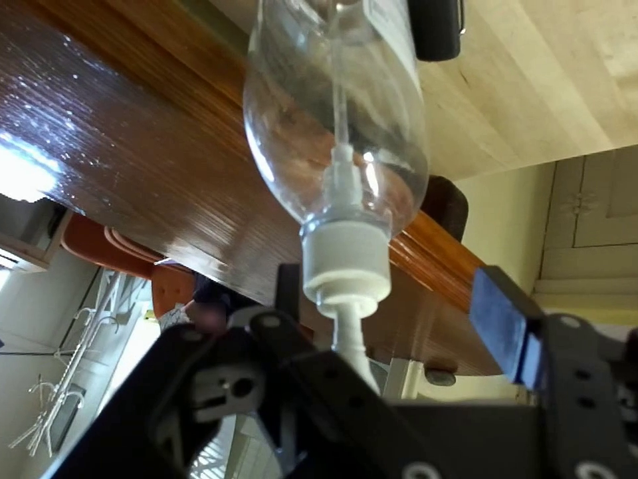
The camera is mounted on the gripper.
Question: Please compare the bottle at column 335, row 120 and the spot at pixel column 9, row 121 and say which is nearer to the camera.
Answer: The bottle at column 335, row 120.

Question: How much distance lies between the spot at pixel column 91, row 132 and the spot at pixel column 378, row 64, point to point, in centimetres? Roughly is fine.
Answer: Roughly 18 centimetres in a straight line.

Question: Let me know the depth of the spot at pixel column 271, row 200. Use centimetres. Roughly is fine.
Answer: Roughly 29 centimetres.

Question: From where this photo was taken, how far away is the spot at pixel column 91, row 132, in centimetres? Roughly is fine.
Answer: 28 centimetres or so.

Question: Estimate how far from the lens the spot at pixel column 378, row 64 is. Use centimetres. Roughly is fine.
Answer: It's about 18 centimetres away.

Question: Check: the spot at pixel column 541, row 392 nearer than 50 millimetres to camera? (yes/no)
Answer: No

